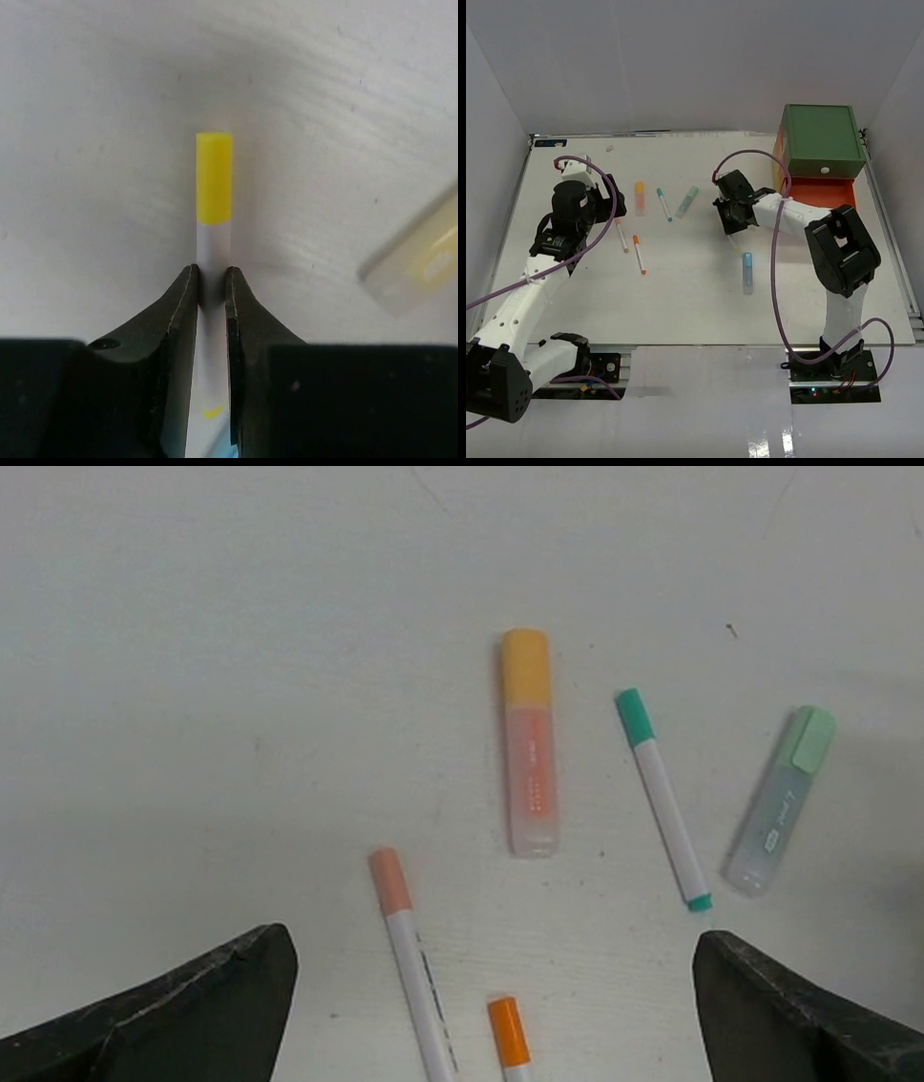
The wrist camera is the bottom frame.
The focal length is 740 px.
Along the camera's viewing axis, the pink-capped pen located at (x=416, y=977) is 12.9 inches out.
To grasp the orange highlighter located at (x=526, y=744), the gripper must open about 1.0 inches.
In real life, the orange highlighter located at (x=526, y=744) is about 4.6 inches long.
The distance separating the teal-capped pen located at (x=662, y=799) and the green highlighter located at (x=780, y=801) is roughly 2.6 inches.
